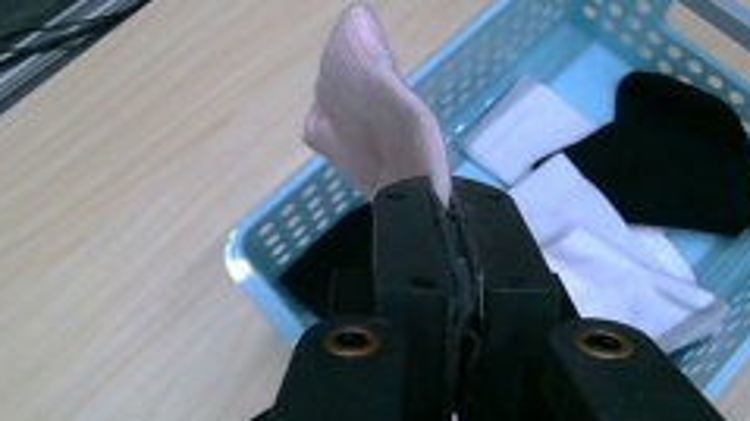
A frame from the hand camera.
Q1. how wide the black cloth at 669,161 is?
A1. 10.8 centimetres.

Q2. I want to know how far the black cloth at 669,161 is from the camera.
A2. 40.6 centimetres.

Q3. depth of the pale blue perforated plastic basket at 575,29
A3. 46.4 centimetres.

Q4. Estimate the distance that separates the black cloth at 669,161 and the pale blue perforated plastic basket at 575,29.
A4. 11.7 centimetres.

